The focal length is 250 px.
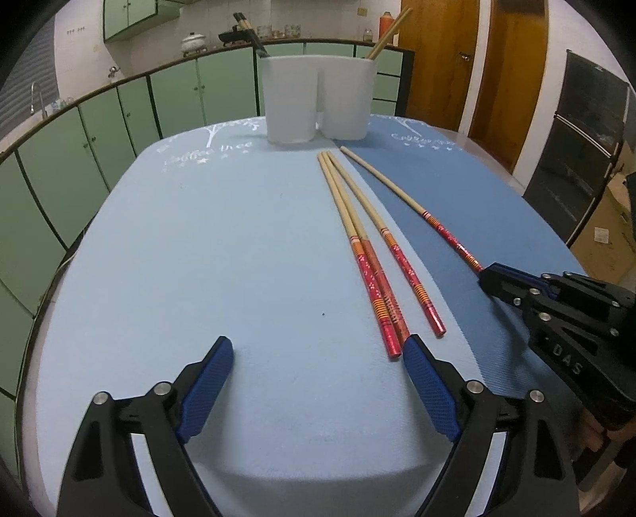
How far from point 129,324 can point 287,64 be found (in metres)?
0.297

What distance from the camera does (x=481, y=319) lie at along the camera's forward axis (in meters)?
0.133

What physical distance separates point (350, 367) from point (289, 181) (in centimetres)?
18.1

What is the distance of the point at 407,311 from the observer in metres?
0.137

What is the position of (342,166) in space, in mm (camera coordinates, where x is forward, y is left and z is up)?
(242, -26, 110)

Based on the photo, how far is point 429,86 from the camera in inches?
70.36

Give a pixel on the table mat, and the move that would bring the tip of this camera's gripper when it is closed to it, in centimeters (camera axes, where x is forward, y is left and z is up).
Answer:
(198, 258), offset (3.1, 8.6, 4.3)

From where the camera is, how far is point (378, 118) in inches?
15.44

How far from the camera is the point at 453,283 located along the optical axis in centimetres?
15.2

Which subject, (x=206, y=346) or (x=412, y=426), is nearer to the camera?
(x=412, y=426)

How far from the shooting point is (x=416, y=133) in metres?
0.358

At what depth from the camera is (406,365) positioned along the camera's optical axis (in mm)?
111

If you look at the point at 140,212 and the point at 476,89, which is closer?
the point at 140,212

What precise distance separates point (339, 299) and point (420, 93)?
2740 millimetres

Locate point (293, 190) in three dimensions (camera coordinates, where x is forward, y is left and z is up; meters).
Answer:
(0.215, 0.022, 0.073)

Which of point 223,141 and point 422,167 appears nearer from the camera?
point 422,167

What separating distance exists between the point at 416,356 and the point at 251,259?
11.9cm

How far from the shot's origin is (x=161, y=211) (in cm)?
20.0
